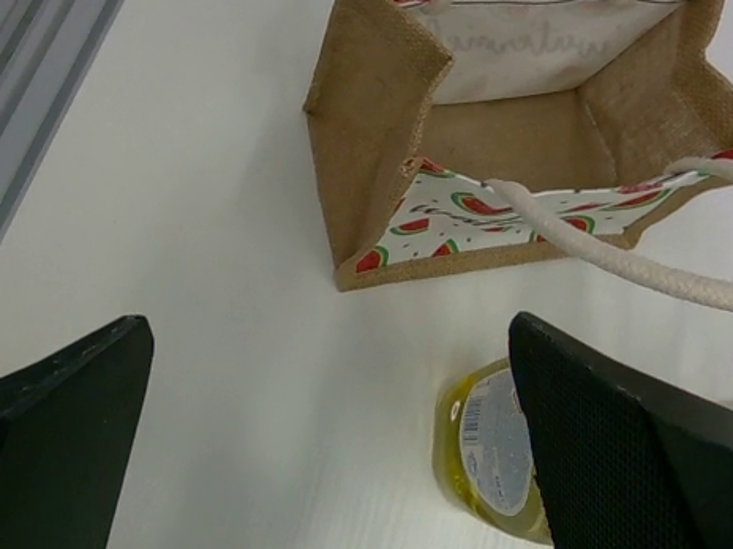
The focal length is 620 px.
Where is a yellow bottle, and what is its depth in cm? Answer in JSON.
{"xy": [482, 461], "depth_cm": 31.9}
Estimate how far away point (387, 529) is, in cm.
36.7
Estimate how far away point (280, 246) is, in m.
0.412
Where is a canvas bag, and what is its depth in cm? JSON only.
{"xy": [563, 82], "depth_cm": 44.3}
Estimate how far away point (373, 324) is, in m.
0.405
